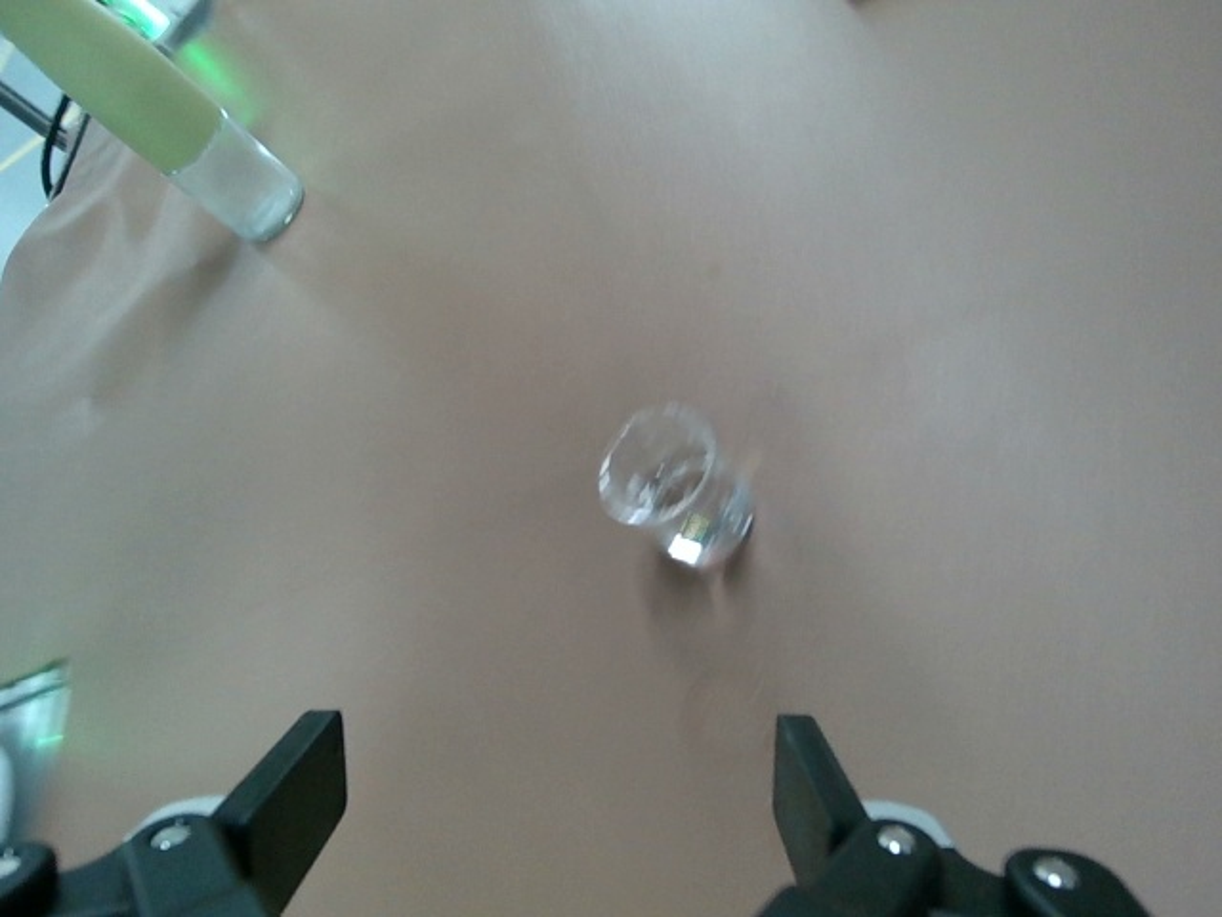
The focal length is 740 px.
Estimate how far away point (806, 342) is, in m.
0.350
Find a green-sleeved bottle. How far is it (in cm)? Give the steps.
Position in the image: (144, 106)
Endpoints: (120, 140), (183, 71)
Span in the image = sqrt((183 - 120)^2 + (140 - 71)^2) = 93 px
Real span: about 6.9 cm
Distance from the camera = focal length * real span / span in the image = 740 * 6.9 / 93 = 54.9 cm
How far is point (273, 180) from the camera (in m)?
0.612
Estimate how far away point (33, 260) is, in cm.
86.1
